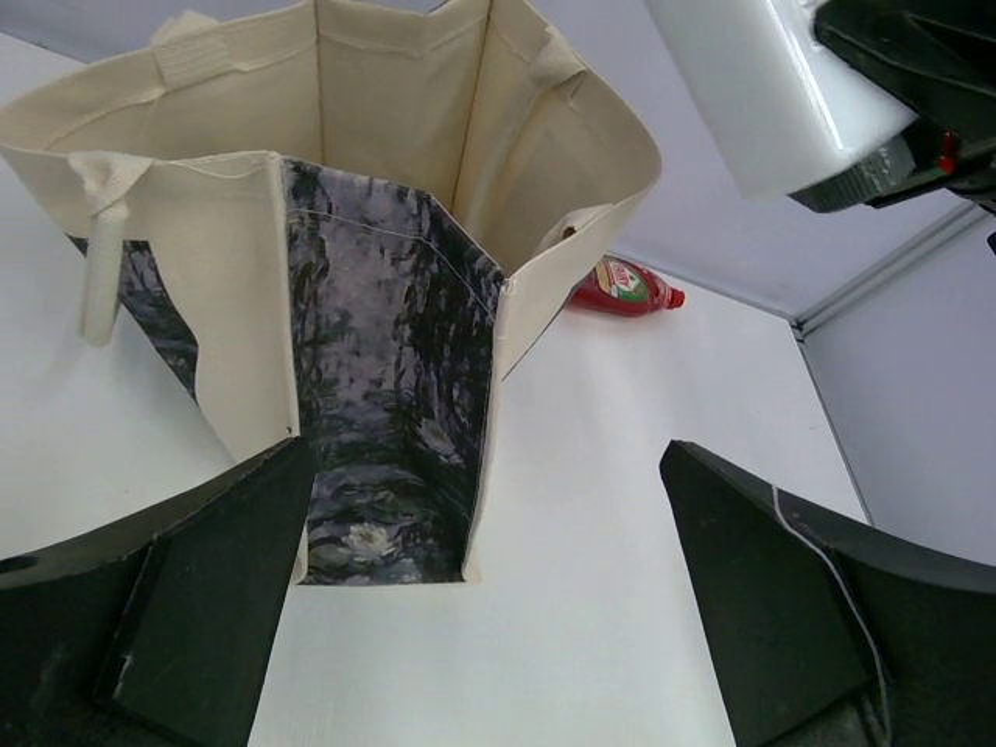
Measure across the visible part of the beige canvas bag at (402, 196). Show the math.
Actual size ≈ 33.0 cm
Opposite edges: (186, 386), (570, 51)
Size in the image = √((570 - 186)² + (386 - 51)²) = 510 px
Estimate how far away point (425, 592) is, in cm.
48.2
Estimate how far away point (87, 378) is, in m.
0.443
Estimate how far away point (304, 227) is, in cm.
30.5
